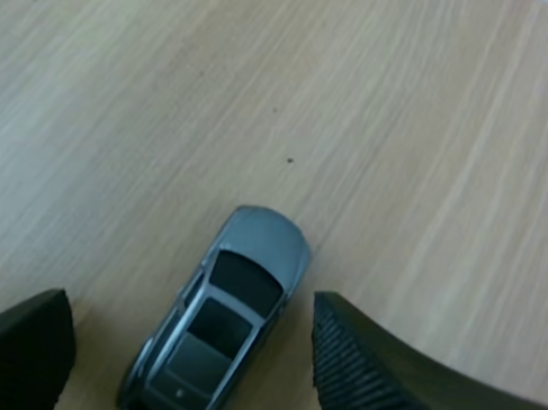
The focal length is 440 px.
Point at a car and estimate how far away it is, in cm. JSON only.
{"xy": [187, 371], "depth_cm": 10.0}
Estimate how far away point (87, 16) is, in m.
0.145
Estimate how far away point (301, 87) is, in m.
0.146
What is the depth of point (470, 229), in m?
0.139
